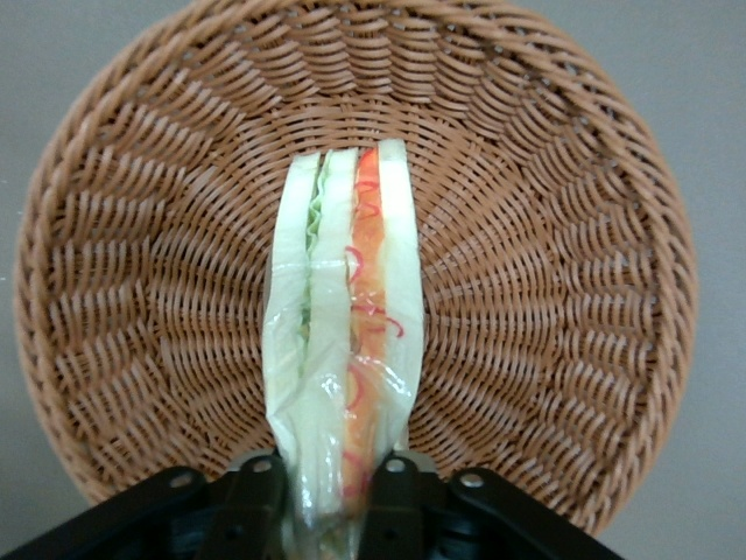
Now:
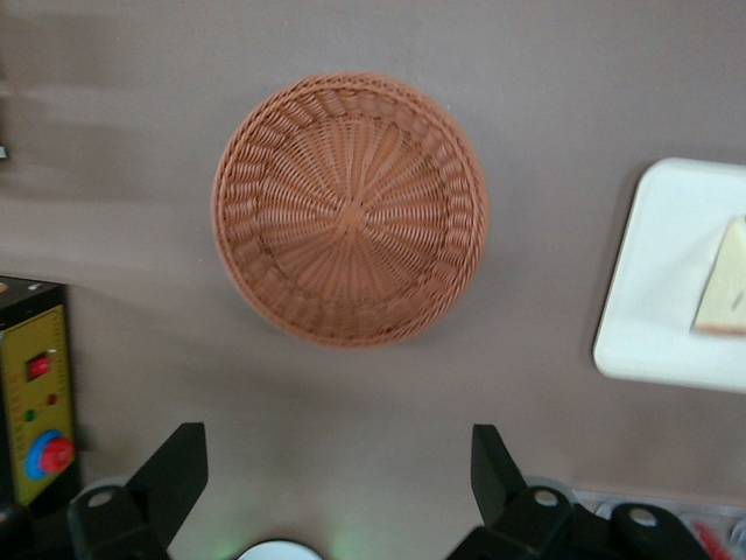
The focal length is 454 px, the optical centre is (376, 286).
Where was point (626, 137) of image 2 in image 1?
out of view
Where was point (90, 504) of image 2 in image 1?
on the gripper
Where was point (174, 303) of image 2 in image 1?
out of view
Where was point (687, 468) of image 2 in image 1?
out of view
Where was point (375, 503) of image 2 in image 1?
out of view
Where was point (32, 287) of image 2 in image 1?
out of view
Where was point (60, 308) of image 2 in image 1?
out of view
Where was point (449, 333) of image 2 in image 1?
out of view
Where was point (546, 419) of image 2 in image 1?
out of view
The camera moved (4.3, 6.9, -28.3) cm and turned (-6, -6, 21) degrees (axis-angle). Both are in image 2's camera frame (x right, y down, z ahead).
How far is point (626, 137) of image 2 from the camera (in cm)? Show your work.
Same point in image 1: out of view, so can't triangulate
Depth by eye: about 49.9 cm
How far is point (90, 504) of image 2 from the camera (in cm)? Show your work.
Same point in image 1: it moves with the camera, so can't triangulate
Depth by eye: about 10.2 cm
